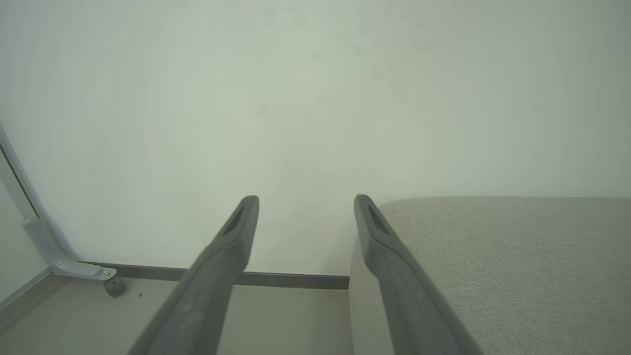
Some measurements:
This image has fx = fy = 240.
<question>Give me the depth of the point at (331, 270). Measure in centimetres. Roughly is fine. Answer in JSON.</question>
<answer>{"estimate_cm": 67}</answer>
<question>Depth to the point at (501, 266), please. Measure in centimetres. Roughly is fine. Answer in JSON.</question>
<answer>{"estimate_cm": 28}</answer>
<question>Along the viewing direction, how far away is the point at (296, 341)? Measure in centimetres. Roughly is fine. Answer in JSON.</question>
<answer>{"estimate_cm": 57}</answer>
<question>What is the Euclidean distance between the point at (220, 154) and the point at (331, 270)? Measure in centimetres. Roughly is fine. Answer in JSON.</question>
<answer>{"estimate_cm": 42}</answer>
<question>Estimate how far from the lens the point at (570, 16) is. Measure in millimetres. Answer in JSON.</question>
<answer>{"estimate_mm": 365}</answer>
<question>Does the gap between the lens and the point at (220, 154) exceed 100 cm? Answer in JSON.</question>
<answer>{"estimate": false}</answer>
